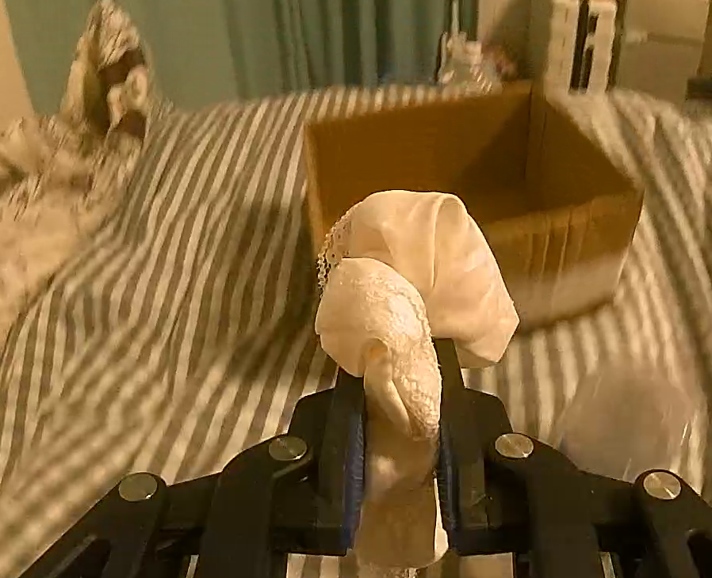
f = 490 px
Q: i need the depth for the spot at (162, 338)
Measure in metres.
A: It's 0.378m away.
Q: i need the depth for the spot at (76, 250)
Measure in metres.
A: It's 0.403m away.
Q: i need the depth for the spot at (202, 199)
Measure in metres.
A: It's 0.498m away.
